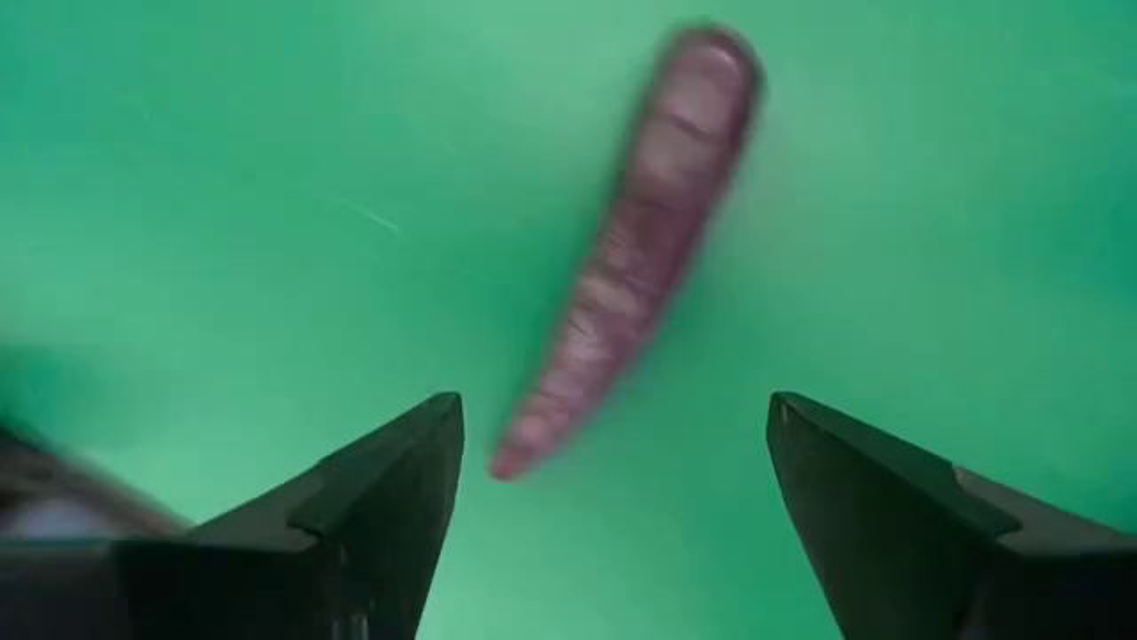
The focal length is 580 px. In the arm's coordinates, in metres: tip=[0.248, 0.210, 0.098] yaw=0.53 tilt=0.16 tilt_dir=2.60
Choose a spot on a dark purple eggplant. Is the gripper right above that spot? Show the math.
Dark purple eggplant: at (642, 249)
Where the gripper would land: (619, 323)
Gap right in the image: about 0.007 m
Gap up in the image: about 0.025 m
Image right, in the arm's axes = (cos(yaw), sin(yaw)) = (cos(0.53), sin(0.53)) = (0.863, 0.506)
Image up, in the arm's axes = (-sin(yaw), cos(yaw)) = (-0.506, 0.863)
Move = gap right * image right + gap up * image up = 0.007 * (0.863, 0.506) + 0.025 * (-0.506, 0.863) = (-0.007, 0.025) m
Target = tip + move = (0.248, 0.210) + (-0.007, 0.025) = (0.241, 0.235) m
Length of the move = sqrt((-0.007)^2 + 0.025^2) = 0.026 m
Lined up (within 0.02 m)? 0.026 >= 0.02, so no
